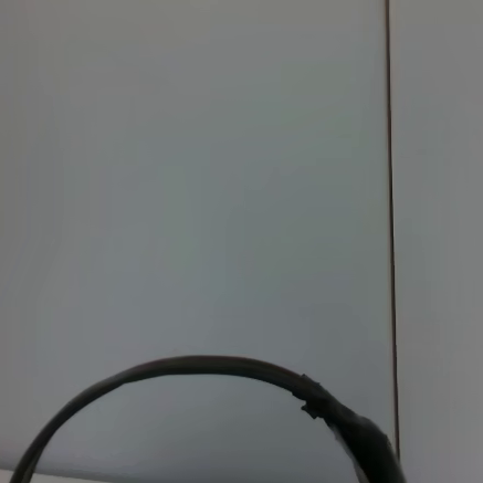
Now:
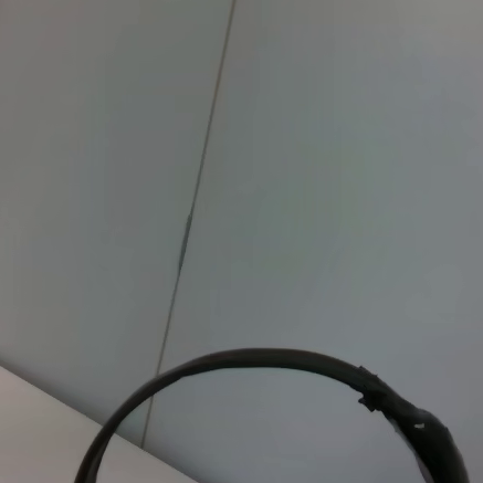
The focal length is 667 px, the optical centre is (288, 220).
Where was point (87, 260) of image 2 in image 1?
out of view
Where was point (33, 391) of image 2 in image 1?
out of view
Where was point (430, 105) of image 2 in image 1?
[98, 33]
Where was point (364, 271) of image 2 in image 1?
[77, 208]
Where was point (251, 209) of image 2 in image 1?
out of view
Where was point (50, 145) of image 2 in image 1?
out of view
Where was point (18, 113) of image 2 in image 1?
out of view
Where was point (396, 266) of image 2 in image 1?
[106, 195]
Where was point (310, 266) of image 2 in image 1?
[23, 218]
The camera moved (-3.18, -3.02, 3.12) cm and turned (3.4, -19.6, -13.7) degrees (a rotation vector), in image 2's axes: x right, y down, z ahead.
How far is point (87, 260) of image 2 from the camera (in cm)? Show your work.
Match in image 1: out of view, so can't triangulate
Estimated depth ≈ 63.3 cm
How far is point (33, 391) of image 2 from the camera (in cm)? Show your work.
Match in image 1: out of view, so can't triangulate
Estimated depth ≈ 64.9 cm
